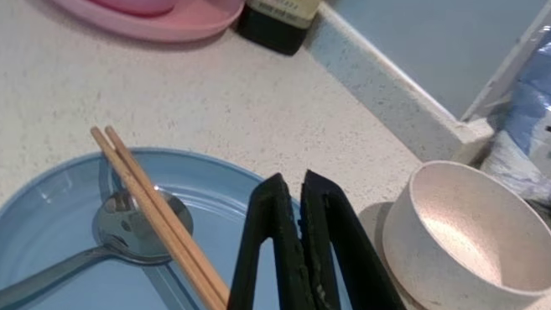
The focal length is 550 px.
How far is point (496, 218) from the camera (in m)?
0.394
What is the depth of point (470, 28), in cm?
43.4
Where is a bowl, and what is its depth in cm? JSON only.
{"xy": [469, 244], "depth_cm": 40.3}
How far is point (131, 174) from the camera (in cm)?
29.1
